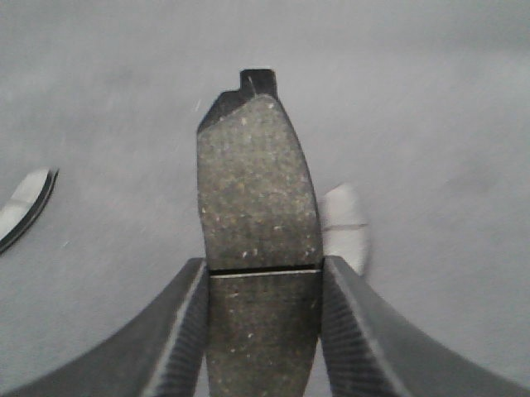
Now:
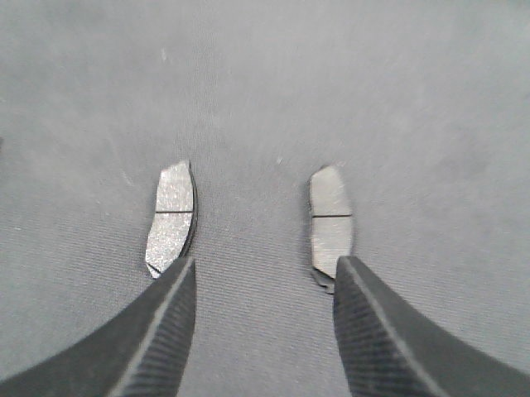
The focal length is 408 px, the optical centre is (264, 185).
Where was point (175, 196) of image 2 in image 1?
hidden
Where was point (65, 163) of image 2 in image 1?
[110, 190]
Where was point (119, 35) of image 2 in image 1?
[162, 90]
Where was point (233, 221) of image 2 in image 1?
hidden
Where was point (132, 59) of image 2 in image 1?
[171, 107]
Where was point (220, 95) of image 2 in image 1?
hidden
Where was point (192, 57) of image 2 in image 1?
hidden
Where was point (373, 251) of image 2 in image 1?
[386, 260]
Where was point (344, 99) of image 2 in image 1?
[356, 132]
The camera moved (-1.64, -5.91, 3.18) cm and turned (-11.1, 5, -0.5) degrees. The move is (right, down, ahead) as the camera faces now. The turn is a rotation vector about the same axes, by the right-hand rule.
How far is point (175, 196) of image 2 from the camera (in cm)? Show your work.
Same point in image 1: hidden, so can't triangulate
Depth by eye ≈ 35.9 cm
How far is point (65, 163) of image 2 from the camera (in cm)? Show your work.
Same point in image 1: (110, 190)
Lens distortion: small
Without the rotation = (110, 190) rotated by (11.1, -5, 0.5) degrees = (65, 107)
Shift in y = 107 - 163 = -56 px
Pixels from centre = 107 - 185 = -78 px
Depth = (focal length * move down - pixels from centre * move ahead) / shift = (408 * (-5.91) - (-78) * 3.18) / (-56) = (-2411.28 - (-248.04)) / (-56) = -2163.24 / (-56) = 38.6 cm
